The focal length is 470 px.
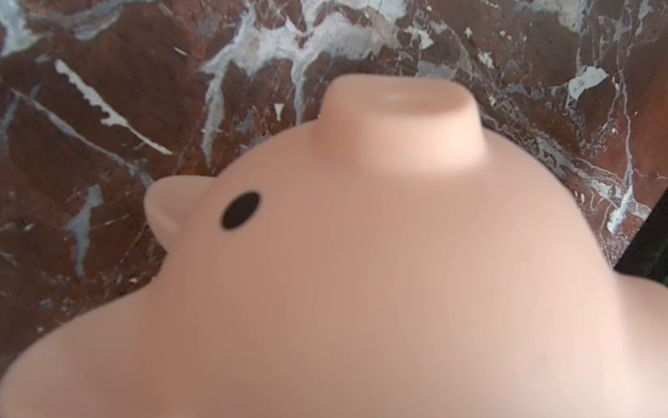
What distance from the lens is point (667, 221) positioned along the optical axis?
126 mm

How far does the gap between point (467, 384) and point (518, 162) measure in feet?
0.126

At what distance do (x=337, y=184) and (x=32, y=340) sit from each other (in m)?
0.101

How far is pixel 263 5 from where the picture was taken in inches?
5.54

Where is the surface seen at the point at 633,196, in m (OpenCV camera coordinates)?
(0.158, -0.006, 0.227)

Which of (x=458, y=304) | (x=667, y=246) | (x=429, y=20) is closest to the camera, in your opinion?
(x=458, y=304)

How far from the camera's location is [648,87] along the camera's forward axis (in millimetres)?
219

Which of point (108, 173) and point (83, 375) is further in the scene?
point (108, 173)

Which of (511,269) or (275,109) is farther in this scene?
(275,109)

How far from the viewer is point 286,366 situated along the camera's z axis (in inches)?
2.52

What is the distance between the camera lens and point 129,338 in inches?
3.19

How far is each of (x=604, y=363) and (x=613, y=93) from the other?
184 mm

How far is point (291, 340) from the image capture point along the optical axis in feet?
0.211

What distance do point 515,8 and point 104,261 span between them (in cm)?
16.6

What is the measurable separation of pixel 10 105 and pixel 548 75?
18.4 centimetres

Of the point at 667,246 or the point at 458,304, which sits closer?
the point at 458,304

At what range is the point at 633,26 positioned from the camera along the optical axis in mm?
209

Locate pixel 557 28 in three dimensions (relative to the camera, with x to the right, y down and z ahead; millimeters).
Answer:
(96, -72, 189)

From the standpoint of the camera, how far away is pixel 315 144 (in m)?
0.080

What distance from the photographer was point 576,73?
0.647 feet

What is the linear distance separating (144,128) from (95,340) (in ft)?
0.219

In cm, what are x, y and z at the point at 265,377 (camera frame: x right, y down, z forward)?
(-0.9, 2.1, 6.5)

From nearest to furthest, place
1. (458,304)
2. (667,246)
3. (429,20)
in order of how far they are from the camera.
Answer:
(458,304) → (667,246) → (429,20)
